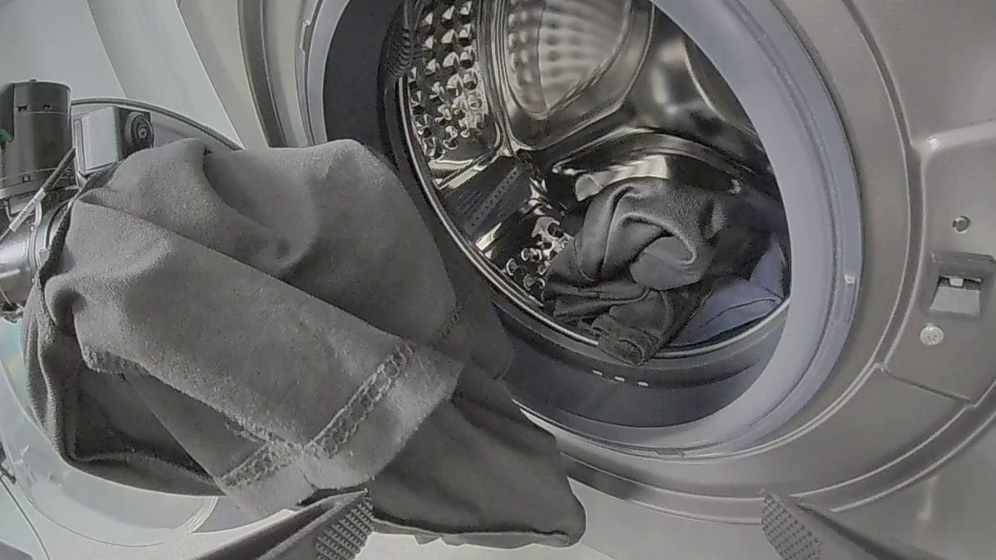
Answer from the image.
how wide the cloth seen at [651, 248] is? It measures about 12.6cm.
